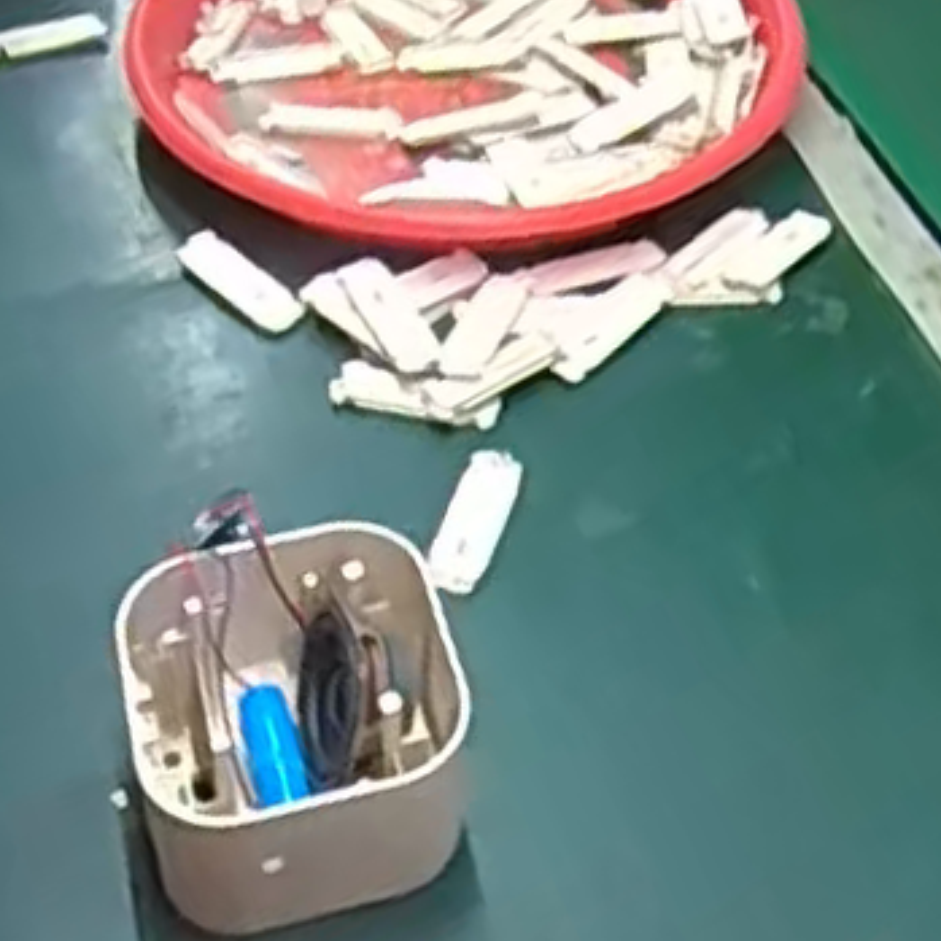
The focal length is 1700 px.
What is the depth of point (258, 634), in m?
0.446
